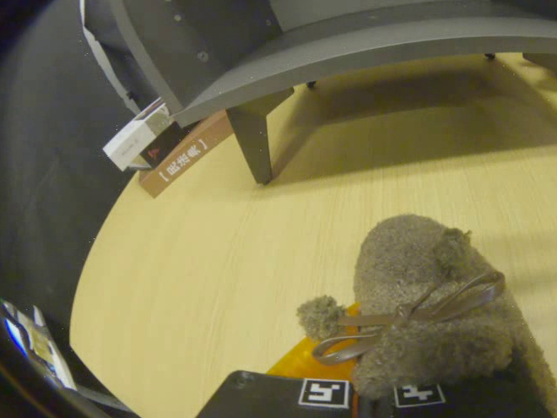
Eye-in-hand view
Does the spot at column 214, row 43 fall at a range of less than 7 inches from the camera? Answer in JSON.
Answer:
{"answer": true}
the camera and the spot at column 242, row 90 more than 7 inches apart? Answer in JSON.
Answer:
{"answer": false}
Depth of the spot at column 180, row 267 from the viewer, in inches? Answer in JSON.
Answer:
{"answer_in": 5.0}
